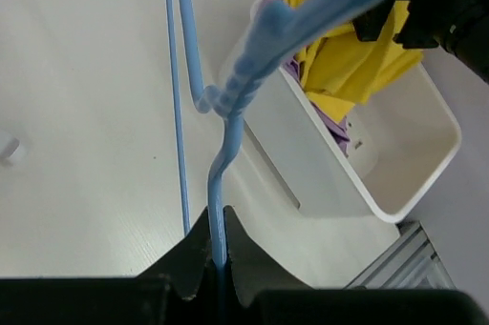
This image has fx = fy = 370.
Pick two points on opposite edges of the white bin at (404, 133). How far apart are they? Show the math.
True span ≈ 31.6 cm
Edge pixels: (260, 147), (459, 143)
Span in the image = √((459 - 260)² + (147 - 143)²) = 199 px
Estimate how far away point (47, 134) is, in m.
0.480
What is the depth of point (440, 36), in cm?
37.0
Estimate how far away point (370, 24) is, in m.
0.406
